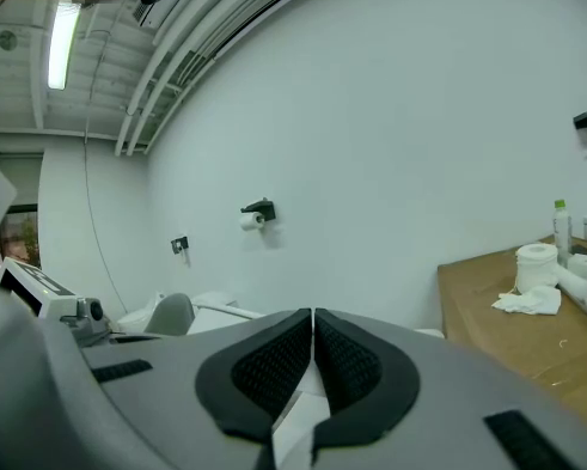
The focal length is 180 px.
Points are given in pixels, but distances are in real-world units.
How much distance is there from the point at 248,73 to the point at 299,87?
1.711 feet

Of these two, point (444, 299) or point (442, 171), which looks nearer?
point (444, 299)

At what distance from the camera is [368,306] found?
0.749 meters

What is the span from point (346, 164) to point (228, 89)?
3.705 ft

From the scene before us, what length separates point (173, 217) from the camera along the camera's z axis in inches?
67.56

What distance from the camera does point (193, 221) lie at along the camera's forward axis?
1483 millimetres

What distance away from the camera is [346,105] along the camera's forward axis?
67.1 centimetres

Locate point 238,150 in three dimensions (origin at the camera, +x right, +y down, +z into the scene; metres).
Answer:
(-0.364, -0.540, 1.073)

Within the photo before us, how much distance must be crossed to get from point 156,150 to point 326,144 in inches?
97.12

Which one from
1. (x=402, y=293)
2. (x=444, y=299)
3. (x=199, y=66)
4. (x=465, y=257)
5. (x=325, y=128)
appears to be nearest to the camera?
(x=444, y=299)

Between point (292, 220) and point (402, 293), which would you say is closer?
point (402, 293)

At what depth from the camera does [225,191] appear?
1.183m

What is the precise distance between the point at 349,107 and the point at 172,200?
1.848m

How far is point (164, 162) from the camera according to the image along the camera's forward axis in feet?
5.928

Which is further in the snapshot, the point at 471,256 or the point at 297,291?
the point at 297,291

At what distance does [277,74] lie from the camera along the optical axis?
840mm

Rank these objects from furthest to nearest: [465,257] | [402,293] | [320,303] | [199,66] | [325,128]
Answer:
[199,66]
[320,303]
[325,128]
[402,293]
[465,257]

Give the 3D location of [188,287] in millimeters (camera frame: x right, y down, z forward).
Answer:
(-1075, 544, 1710)

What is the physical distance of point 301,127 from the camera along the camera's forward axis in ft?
2.652

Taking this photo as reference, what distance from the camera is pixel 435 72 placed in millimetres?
428

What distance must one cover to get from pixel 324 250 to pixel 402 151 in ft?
1.796

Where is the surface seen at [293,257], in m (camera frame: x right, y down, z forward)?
(-0.001, 0.119, 0.939)

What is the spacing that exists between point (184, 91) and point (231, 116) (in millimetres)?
887
